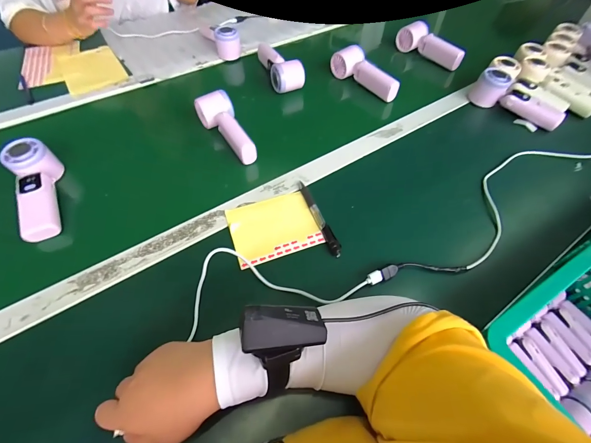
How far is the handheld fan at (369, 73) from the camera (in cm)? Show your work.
Opposite edges: (332, 54), (399, 87)
Physical size ≈ 16.1 cm
Apparent size = √((399 - 332)² + (87 - 54)²) = 75 px
Focal length ≈ 280 px
Distance = focal length × physical size / apparent size = 280 × 16.1 / 75 = 60.1 cm
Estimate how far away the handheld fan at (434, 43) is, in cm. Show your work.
Opposite edges: (398, 31), (464, 56)
Physical size ≈ 17.0 cm
Apparent size = √((464 - 398)² + (56 - 31)²) = 71 px
Distance = focal length × physical size / apparent size = 280 × 17.0 / 71 = 67.0 cm
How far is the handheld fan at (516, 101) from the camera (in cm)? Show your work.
Opposite edges: (473, 83), (565, 116)
Physical size ≈ 19.5 cm
Apparent size = √((565 - 473)² + (116 - 83)²) = 98 px
Distance = focal length × physical size / apparent size = 280 × 19.5 / 98 = 55.7 cm
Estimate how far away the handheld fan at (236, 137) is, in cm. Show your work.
Opposite edges: (206, 94), (245, 165)
Physical size ≈ 14.1 cm
Apparent size = √((245 - 206)² + (165 - 94)²) = 81 px
Distance = focal length × physical size / apparent size = 280 × 14.1 / 81 = 48.7 cm
